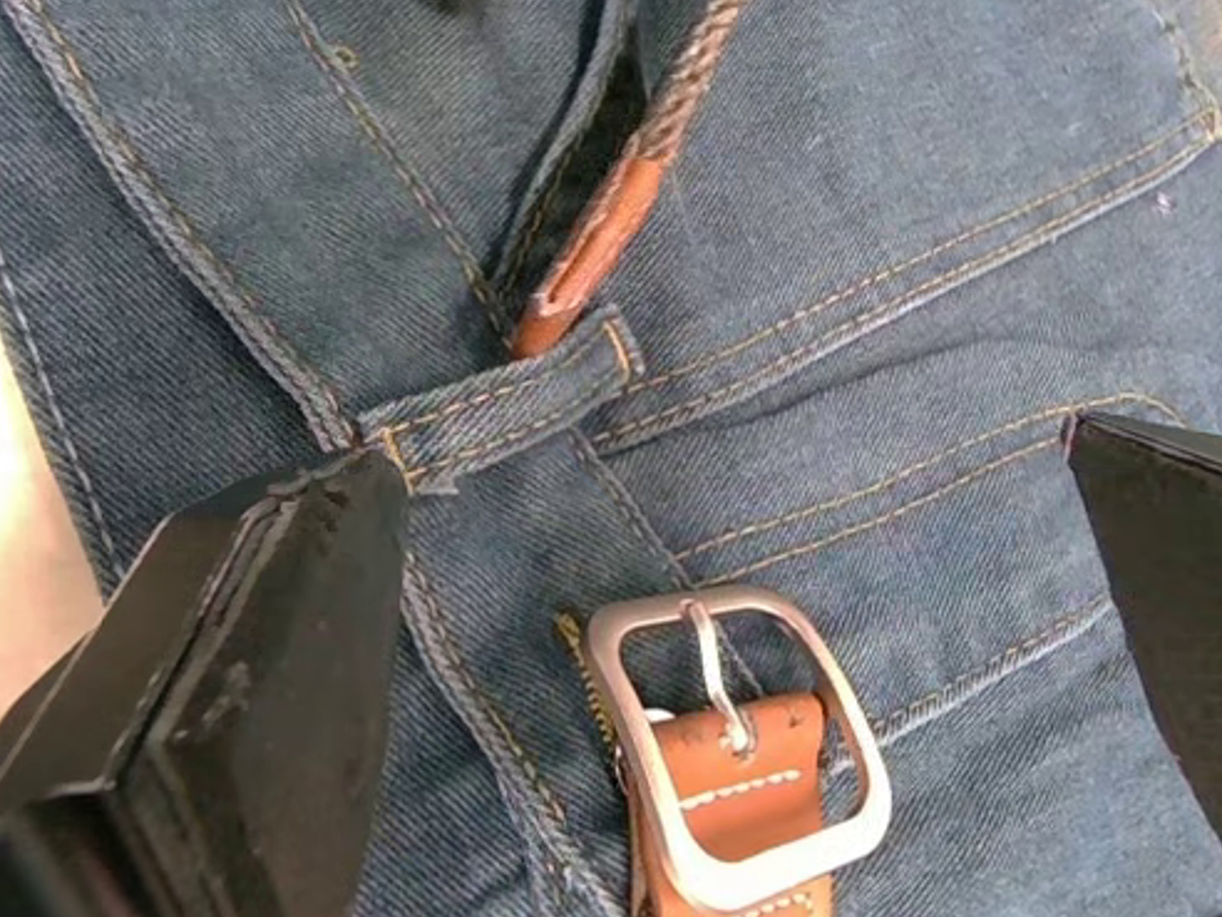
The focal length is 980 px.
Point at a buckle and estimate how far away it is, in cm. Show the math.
Position in the image: (721, 885)
Edge pixels: (688, 593), (800, 883)
Size in the image = √((800 − 688)² + (883 − 593)²) = 311 px
Physical size ≈ 3.7 cm
Depth = focal length × physical size ÷ size in the image = 980 × 3.7 ÷ 311 = 11.7 cm
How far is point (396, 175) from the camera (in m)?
0.123
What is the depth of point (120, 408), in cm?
10.3
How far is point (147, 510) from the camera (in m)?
0.102
